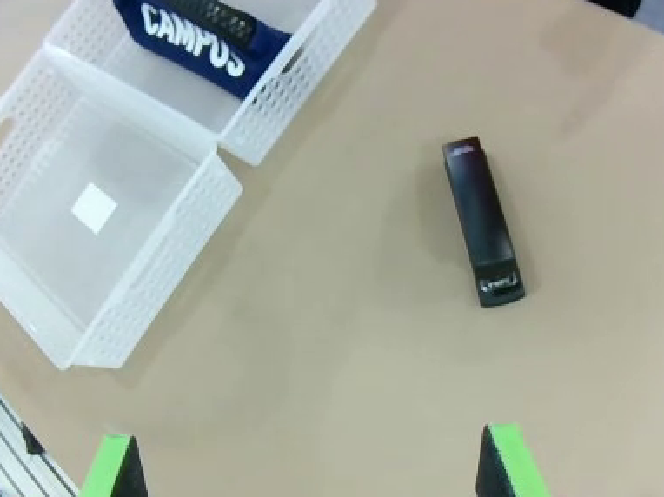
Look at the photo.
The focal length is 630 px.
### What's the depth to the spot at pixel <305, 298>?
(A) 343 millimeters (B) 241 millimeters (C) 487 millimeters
(C) 487 millimeters

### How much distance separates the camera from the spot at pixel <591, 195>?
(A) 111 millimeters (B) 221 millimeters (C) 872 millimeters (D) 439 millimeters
(D) 439 millimeters

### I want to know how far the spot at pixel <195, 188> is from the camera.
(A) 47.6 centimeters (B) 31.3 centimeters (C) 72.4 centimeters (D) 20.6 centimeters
(A) 47.6 centimeters

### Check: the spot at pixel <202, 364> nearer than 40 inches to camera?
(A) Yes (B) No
(A) Yes

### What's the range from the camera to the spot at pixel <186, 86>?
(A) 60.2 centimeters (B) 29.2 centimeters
(A) 60.2 centimeters

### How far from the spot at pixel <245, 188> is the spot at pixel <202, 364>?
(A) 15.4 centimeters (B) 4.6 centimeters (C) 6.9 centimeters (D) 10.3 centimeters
(A) 15.4 centimeters

